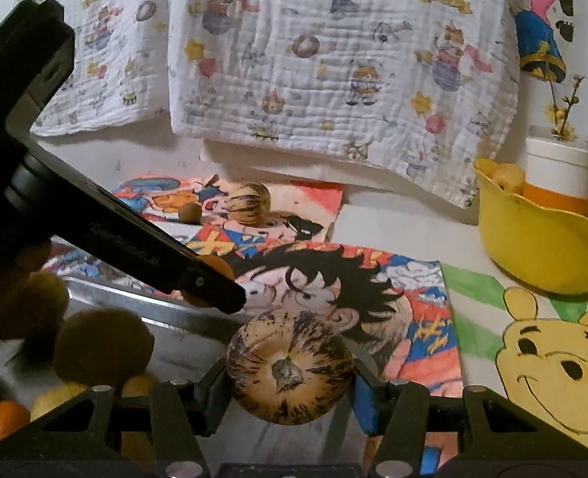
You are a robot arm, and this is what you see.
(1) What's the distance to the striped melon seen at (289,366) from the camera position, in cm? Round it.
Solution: Approximately 11 cm.
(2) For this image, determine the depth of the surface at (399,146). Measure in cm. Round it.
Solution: The surface at (399,146) sits about 44 cm away.
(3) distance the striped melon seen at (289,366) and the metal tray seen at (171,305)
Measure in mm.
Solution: approx 174 mm
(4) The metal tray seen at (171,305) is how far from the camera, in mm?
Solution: 260 mm or so.
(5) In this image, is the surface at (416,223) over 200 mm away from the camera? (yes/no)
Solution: Yes.
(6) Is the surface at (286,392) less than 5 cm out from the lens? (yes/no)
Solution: No.
